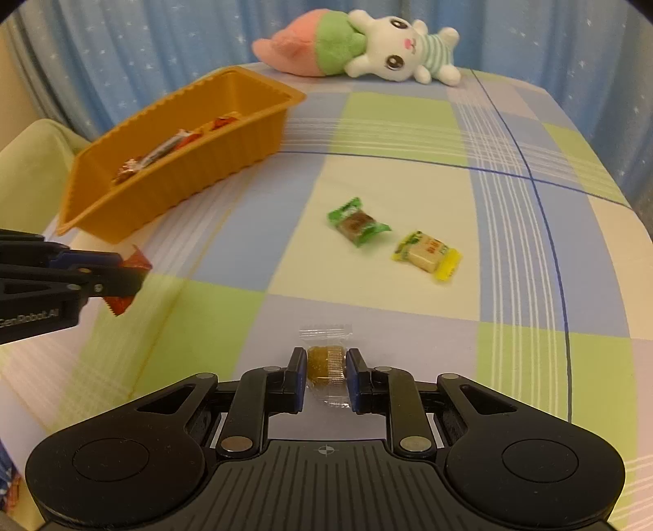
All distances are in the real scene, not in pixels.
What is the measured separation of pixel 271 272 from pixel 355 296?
6.5cm

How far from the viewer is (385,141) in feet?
0.997

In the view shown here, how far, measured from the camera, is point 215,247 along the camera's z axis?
24.2 centimetres

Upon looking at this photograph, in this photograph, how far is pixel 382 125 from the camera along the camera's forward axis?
32.5 centimetres

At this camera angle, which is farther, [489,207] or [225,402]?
[489,207]

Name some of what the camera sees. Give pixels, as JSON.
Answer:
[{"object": "clear-wrapped brown candy", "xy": [327, 366]}]

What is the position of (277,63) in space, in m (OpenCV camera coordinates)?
(-0.088, -0.395, 0.441)

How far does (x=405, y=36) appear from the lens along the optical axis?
1.131 feet

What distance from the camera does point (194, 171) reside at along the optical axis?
257 mm

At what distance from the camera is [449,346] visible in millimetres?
174

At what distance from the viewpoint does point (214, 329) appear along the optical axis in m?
0.198

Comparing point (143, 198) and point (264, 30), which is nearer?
point (143, 198)

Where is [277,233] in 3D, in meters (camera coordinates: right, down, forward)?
(-0.039, -0.040, 0.242)

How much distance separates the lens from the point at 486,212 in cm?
23.3

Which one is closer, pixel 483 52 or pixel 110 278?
pixel 110 278

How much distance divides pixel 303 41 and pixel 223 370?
0.464 meters

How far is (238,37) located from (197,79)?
8.38 inches

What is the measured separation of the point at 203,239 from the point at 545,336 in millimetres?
278
